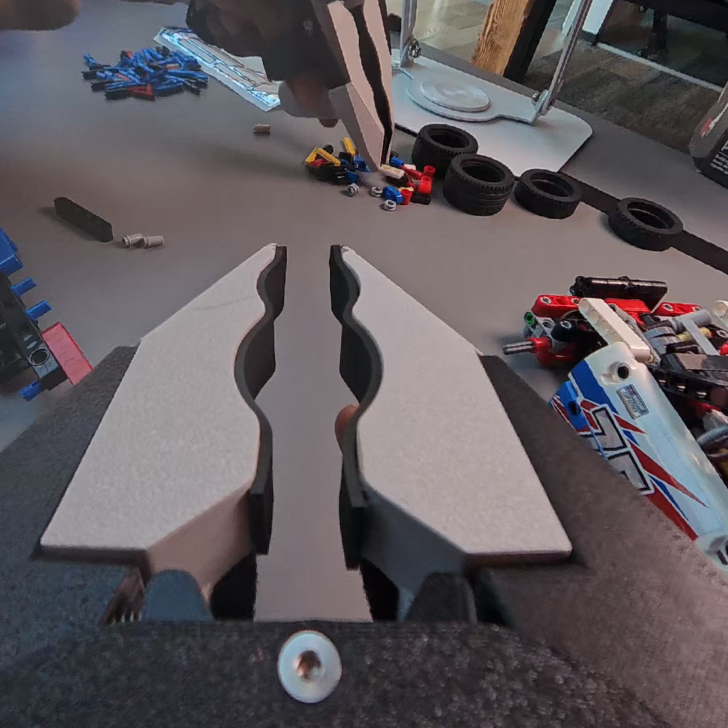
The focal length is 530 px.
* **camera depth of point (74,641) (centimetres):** 5.3
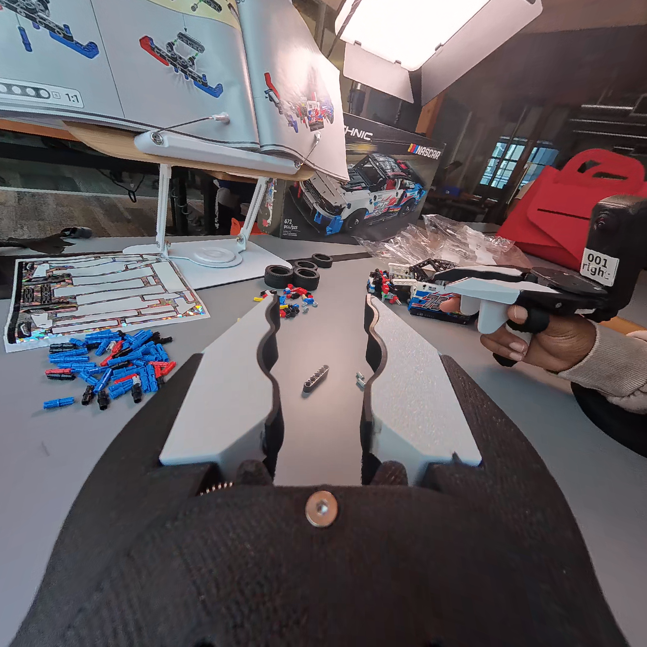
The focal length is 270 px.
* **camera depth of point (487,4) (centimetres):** 45.3
